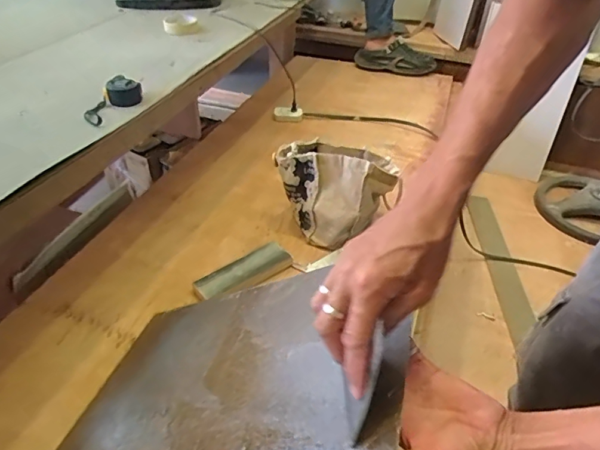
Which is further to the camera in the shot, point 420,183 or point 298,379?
point 298,379

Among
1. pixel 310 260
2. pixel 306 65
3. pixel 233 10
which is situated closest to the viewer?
pixel 310 260

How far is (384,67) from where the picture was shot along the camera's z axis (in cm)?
166.1

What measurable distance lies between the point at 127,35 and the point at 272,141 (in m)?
0.44

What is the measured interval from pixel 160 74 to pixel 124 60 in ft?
0.59

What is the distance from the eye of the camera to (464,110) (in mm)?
365

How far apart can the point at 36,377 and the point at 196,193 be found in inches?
19.08

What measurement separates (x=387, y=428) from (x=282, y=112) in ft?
3.64

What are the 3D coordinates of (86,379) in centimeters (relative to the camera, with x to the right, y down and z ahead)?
(-30.1, 21.9, 63.7)

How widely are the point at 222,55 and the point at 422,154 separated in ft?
1.88

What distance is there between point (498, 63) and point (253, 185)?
74.5cm

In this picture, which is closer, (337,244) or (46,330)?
(46,330)

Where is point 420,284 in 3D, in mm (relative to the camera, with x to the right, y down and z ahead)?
(90, 45, 333)

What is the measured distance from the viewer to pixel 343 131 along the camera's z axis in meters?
1.36

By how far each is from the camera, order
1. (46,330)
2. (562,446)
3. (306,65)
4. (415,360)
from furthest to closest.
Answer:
(306,65) → (46,330) → (415,360) → (562,446)

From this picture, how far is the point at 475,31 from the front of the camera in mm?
1700

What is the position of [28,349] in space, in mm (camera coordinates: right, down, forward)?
(-401, 184, 669)

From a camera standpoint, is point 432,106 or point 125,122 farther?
point 432,106

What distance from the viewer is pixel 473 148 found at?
0.34m

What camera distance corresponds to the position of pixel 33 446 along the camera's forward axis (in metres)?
0.56

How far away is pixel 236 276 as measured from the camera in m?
0.79

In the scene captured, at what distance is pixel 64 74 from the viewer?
35.85 inches

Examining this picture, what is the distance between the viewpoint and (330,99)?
59.55 inches
